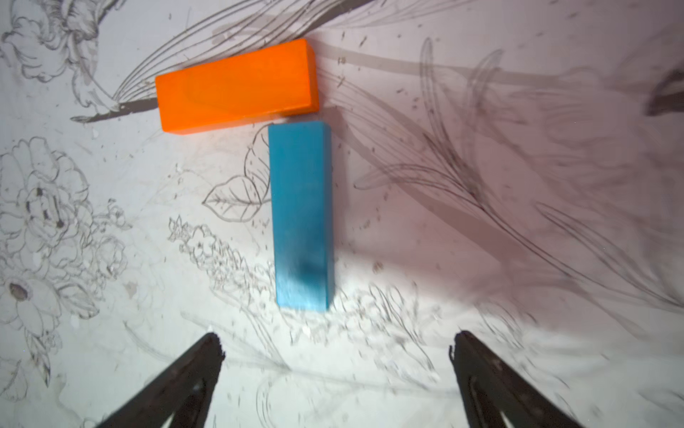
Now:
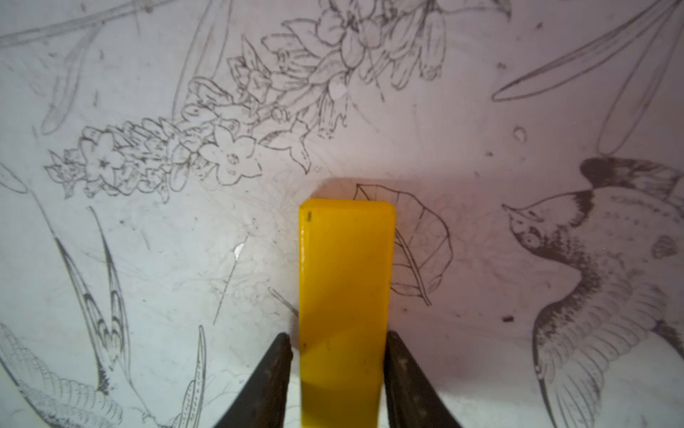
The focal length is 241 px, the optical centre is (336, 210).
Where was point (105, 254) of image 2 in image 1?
out of view
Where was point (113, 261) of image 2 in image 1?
out of view
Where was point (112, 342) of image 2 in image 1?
out of view
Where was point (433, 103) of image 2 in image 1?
out of view
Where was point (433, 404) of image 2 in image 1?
on the gripper
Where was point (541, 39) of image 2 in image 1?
out of view
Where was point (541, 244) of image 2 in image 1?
out of view
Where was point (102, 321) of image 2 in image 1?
out of view
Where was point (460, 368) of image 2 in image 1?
out of view
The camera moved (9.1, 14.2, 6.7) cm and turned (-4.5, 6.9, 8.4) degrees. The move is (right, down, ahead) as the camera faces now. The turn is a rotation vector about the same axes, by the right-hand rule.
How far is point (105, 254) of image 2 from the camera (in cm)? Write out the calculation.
Match in image 1: out of view, so can't triangulate
Depth by eye ≈ 10.1 cm
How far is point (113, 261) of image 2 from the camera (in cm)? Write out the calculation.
Match in image 1: out of view, so can't triangulate
Depth by eye ≈ 10.2 cm
